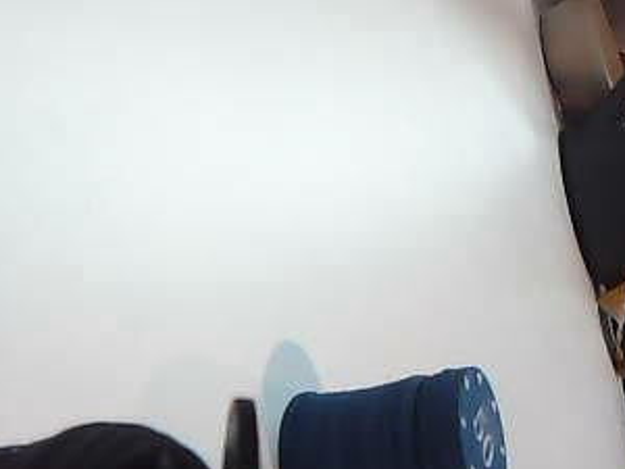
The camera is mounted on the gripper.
the chip at (369, 457) distance from viewpoint (centimeters) = 25.4
